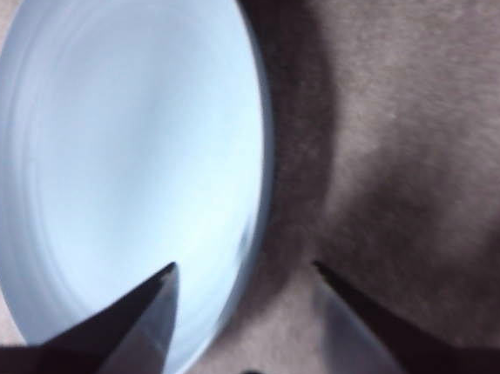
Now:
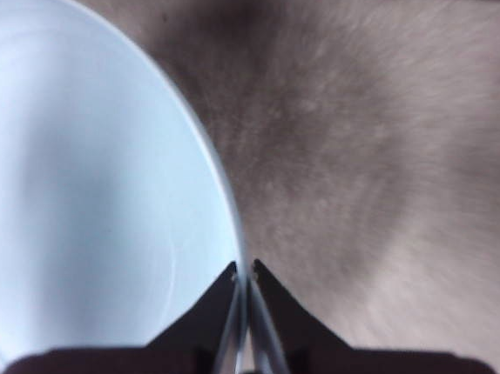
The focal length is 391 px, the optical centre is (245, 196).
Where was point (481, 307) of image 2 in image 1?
out of view
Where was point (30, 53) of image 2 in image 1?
out of view
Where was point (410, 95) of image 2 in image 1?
out of view
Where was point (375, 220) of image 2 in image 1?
hidden
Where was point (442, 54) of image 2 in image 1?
out of view
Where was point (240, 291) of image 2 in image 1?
on the gripper
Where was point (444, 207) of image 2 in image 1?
out of view
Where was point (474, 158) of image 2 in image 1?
out of view
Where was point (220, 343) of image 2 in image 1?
on the gripper
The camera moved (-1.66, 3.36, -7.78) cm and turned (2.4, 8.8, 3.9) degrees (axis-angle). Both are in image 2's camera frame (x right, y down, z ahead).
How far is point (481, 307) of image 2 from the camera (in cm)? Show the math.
Match in image 1: out of view, so can't triangulate
Depth ≈ 17.3 cm
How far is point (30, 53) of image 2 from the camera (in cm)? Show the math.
Match in image 1: out of view, so can't triangulate
Depth ≈ 17.4 cm
